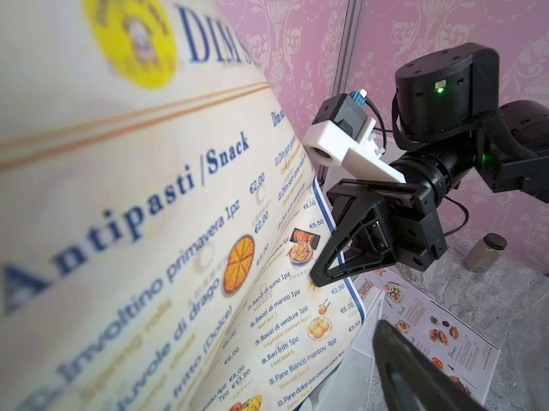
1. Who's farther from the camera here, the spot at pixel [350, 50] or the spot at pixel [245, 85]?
The spot at pixel [350, 50]
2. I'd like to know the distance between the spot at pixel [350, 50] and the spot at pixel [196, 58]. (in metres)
~0.781 m
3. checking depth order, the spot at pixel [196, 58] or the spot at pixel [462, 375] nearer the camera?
The spot at pixel [196, 58]
